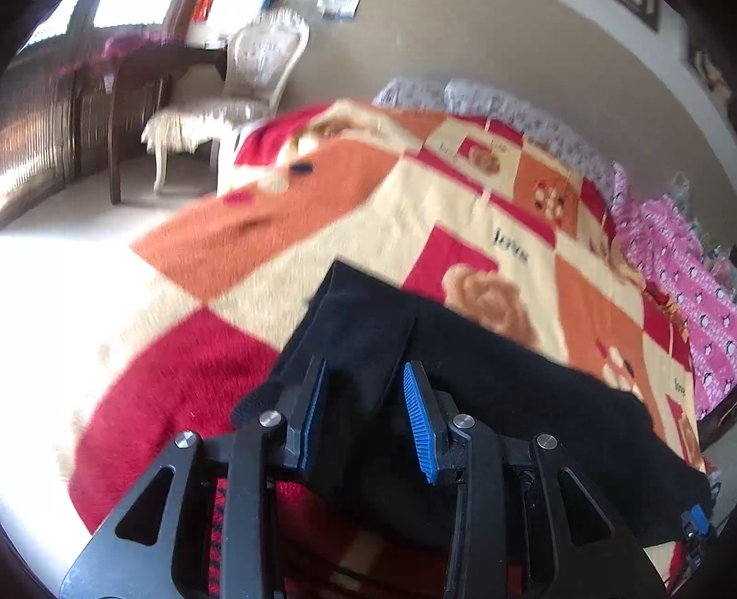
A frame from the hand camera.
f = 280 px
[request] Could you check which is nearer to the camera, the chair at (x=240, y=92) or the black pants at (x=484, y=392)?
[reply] The black pants.
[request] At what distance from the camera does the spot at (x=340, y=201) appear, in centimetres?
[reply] 28.6 cm.
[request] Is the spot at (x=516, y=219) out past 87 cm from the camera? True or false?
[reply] False.
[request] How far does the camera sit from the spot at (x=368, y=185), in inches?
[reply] 12.6 in.
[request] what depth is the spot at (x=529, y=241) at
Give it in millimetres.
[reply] 335 mm.
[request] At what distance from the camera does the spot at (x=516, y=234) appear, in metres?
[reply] 0.334 m.
